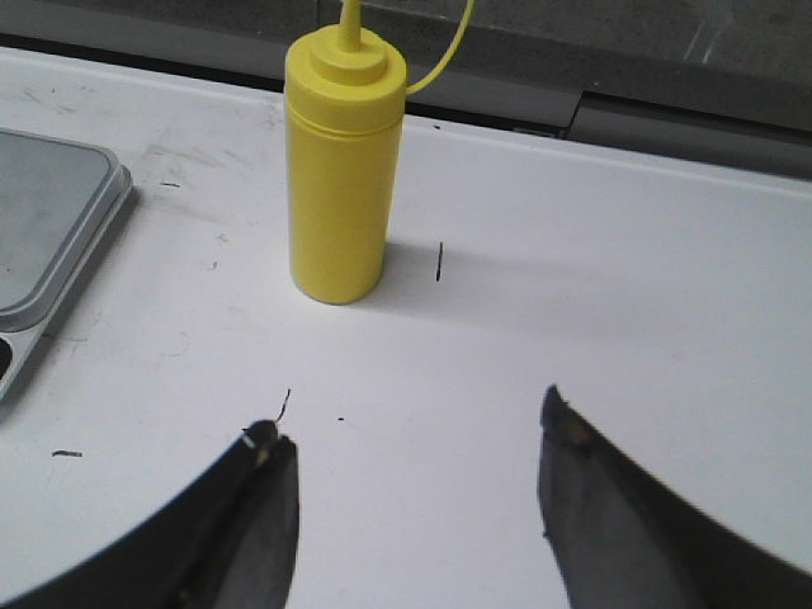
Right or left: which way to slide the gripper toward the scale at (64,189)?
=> Left
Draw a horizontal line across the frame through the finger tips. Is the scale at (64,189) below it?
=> No
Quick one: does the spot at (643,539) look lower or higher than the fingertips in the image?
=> Lower
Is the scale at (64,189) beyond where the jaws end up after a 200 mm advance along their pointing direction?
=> Yes
